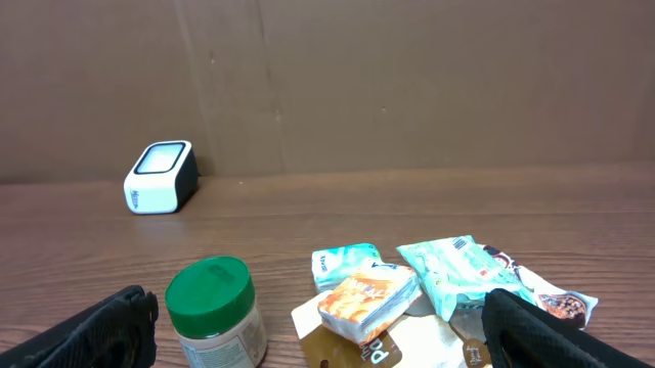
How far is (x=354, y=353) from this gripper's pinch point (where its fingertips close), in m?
0.19

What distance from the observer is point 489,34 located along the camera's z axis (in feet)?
1.67

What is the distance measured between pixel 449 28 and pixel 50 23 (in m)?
0.69

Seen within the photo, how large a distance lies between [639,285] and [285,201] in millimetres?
442

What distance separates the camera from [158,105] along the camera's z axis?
636 mm

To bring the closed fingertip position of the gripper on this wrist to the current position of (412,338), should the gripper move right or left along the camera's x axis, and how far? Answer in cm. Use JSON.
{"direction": "right", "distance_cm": 6.7}

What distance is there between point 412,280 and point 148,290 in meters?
0.30

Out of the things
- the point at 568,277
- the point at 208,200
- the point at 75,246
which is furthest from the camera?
the point at 208,200

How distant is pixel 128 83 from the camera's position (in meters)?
0.62

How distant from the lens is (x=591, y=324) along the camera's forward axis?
0.29 metres

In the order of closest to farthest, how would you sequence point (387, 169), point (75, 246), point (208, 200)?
point (75, 246) < point (208, 200) < point (387, 169)

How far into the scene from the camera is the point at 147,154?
1.917ft

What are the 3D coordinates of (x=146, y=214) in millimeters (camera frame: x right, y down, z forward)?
(-299, 53, 557)

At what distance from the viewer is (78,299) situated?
0.38 metres

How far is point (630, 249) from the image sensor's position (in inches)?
14.46

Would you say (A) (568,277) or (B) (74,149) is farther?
(B) (74,149)

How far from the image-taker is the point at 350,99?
583mm

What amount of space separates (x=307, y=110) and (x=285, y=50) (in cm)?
10.9

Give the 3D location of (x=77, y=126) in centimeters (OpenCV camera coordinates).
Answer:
(-51.3, -11.7, 68.3)

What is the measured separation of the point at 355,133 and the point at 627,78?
43.2 centimetres

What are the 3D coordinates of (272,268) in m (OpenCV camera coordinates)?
(-0.062, 0.103, 0.398)

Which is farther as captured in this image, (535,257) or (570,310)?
(535,257)

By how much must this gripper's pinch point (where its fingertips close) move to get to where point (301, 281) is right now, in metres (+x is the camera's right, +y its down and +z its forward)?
(-0.026, 0.076, 0.277)

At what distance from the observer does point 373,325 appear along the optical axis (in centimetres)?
24.5

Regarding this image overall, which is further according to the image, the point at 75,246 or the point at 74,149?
the point at 74,149

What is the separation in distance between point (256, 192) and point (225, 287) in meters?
0.35

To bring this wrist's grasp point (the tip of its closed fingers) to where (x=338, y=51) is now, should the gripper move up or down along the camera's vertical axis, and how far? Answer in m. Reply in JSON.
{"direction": "up", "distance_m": 0.252}
